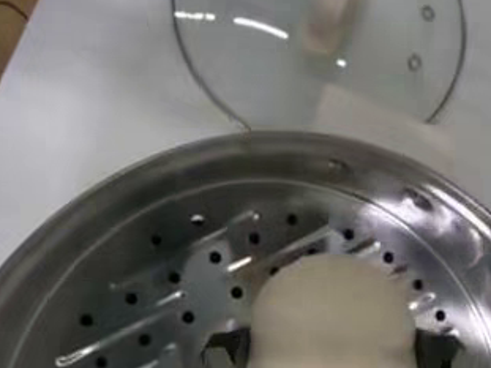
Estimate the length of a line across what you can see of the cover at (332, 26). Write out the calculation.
True span ≈ 27.4 cm
Edges: (176, 26), (464, 26)
Apparent span = 464 - 176 = 288 px
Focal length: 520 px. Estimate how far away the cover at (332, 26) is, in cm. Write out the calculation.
Distance = focal length · true span / apparent span = 520 · 27.4 / 288 = 49.5 cm
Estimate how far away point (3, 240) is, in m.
0.403
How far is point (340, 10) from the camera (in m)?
0.415
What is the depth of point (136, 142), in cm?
43.6
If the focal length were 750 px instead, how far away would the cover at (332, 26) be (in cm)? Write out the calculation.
Distance = focal length · true span / apparent span = 750 · 27.4 / 288 = 71.4 cm
